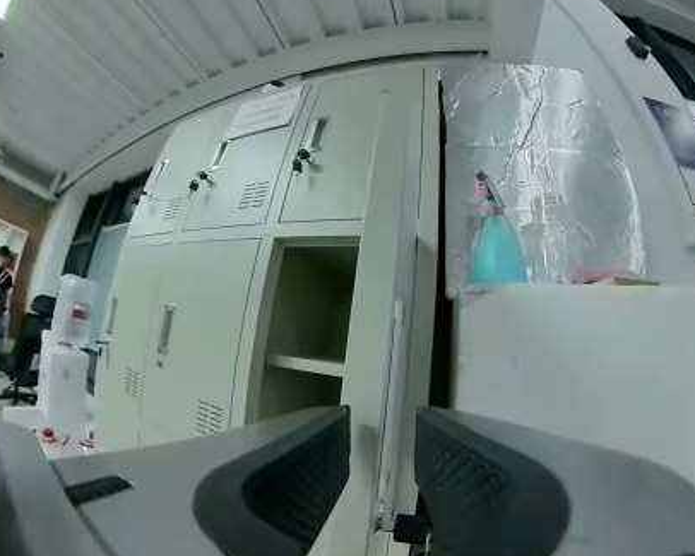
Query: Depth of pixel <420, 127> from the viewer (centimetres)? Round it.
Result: ~45 cm
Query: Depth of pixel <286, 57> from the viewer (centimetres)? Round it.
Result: ~140 cm
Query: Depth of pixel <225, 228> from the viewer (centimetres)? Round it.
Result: ~54 cm
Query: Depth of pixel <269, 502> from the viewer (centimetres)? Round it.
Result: ~6 cm
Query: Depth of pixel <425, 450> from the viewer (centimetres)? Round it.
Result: ~10 cm
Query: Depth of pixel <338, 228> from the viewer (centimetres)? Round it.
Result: ~44 cm
